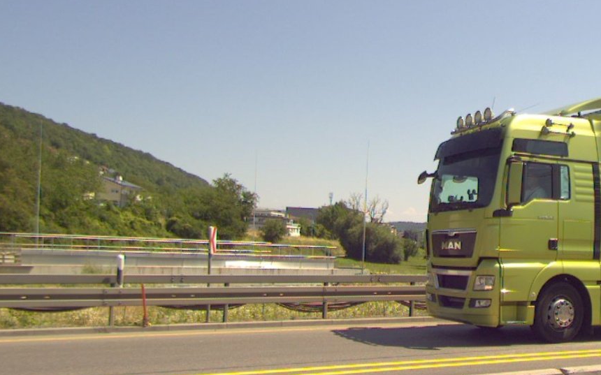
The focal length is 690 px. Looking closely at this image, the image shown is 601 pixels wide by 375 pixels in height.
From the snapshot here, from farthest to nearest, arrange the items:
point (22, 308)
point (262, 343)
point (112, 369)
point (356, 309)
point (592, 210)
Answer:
point (356, 309) → point (22, 308) → point (592, 210) → point (262, 343) → point (112, 369)

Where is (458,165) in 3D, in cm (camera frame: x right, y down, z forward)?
(301, -42, 1287)

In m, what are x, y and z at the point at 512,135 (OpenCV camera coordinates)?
(3.49, -0.85, 11.06)

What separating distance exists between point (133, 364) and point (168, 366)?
462 mm

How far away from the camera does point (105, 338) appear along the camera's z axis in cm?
1058

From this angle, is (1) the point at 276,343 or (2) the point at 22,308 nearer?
(1) the point at 276,343

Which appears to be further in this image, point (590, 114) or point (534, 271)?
point (590, 114)

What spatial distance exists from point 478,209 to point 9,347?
715cm

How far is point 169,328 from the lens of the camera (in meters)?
11.7

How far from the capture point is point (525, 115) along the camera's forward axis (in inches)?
439

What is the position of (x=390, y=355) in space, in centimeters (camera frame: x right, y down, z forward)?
(118, 213, 892)

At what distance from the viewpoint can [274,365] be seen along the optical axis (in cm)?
826

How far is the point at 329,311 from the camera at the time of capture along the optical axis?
15.5 meters

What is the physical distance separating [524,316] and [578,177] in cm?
248

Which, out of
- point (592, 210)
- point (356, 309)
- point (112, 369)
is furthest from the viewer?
point (356, 309)

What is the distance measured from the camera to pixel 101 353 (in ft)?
30.6

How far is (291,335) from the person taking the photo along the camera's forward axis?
35.4ft

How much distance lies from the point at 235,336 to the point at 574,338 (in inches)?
213

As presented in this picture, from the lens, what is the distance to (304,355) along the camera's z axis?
8.94 metres

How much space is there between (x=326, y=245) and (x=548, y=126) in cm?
2572

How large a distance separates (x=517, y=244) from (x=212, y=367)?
5.23 metres

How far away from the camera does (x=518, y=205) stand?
420 inches
